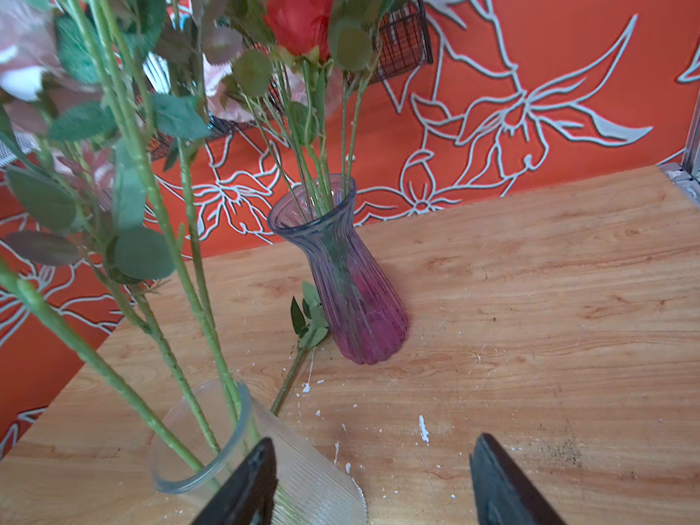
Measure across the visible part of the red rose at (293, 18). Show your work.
Physical size ≈ 4.9 cm
Edge pixels: (264, 16), (328, 22)
Size in the image = √((328 - 264)² + (22 - 16)²) = 64 px
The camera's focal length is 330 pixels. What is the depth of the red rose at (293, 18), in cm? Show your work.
Depth = focal length · physical size / size in the image = 330 · 4.9 / 64 = 25.3 cm
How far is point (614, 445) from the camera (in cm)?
29.2
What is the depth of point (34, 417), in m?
0.642
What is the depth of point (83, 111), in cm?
15.9
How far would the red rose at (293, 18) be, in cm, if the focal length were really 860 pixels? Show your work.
Depth = focal length · physical size / size in the image = 860 · 4.9 / 64 = 65.8 cm
